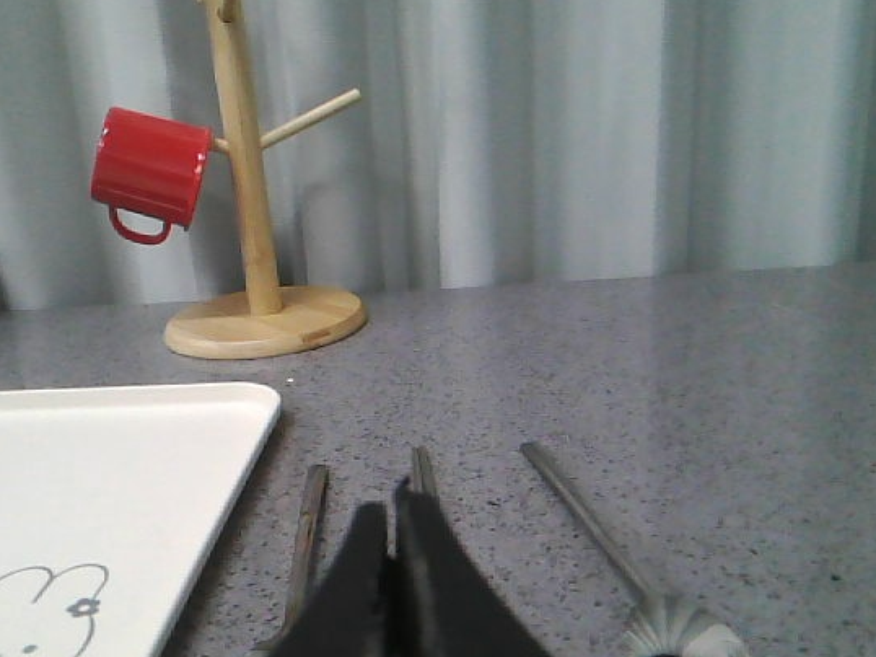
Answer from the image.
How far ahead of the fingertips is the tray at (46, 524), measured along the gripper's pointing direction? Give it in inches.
7.9 in
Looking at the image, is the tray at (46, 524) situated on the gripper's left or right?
Left
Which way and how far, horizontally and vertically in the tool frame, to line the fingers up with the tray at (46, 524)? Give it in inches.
Left: 5.9 in and down: 5.0 in
